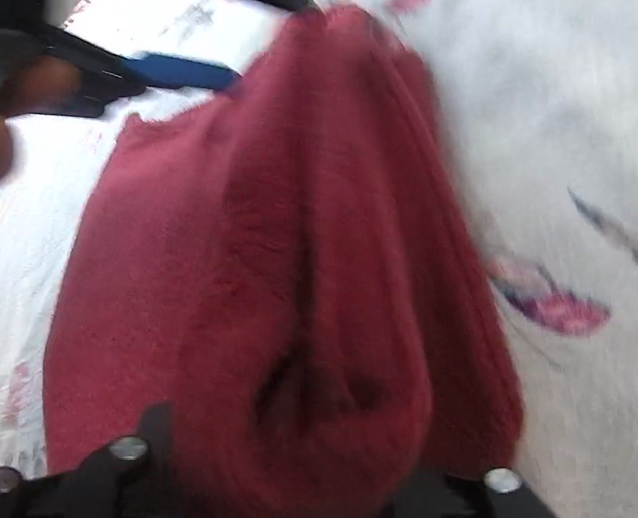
How much more distant than the point at (486,383) is the point at (555,5) (mm)? A rough figure will do. Leave out the unit. -> 48
Is the point at (7,230) more remote from the camera than the point at (24,443)? -> Yes
depth check: the point at (244,5) vs the point at (473,109), which is farther -> point at (244,5)
What's the camera depth reading for the point at (543,109) (mm)? A rough figure will do. Leave out the unit. -> 148
